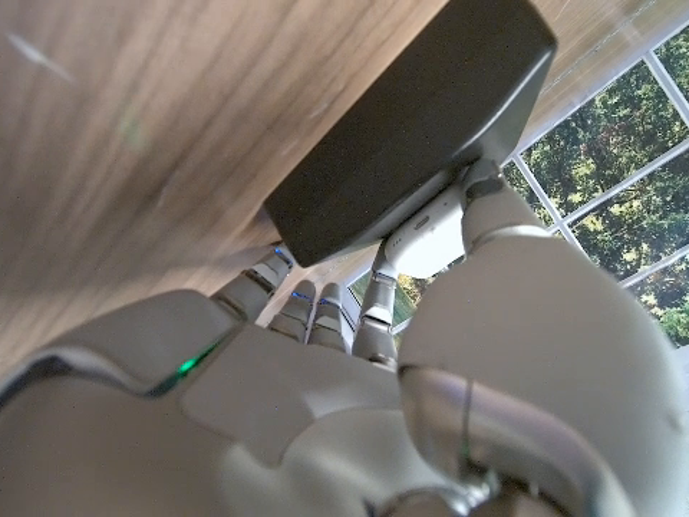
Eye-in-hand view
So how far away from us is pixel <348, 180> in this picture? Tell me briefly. Roughly 11.4cm.
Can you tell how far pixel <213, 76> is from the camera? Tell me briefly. It's 6.7cm away.
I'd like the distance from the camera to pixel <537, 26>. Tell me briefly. It's about 8.8cm away.
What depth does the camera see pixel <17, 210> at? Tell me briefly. About 6.6cm from the camera.
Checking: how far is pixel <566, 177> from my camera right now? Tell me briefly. It's 50.7cm away.
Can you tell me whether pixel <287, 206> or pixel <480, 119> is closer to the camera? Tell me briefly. The nearer one is pixel <480, 119>.
